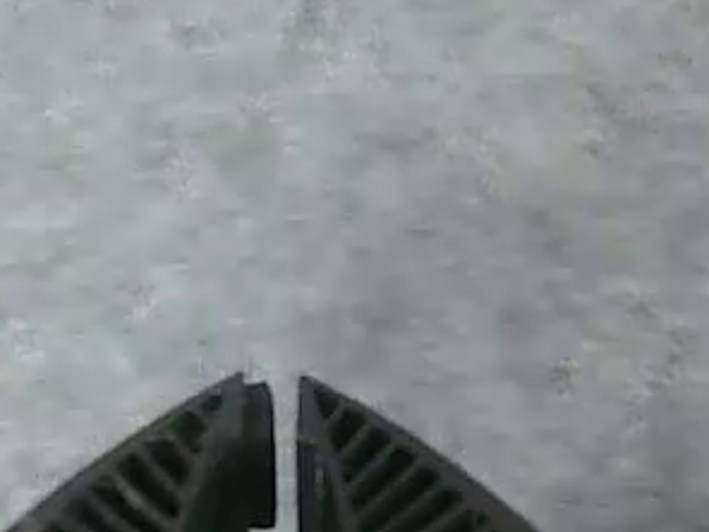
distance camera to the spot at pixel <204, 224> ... 7 inches
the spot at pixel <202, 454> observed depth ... 5 inches
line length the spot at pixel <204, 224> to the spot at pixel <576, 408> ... 3 inches
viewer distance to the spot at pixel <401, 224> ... 7 inches
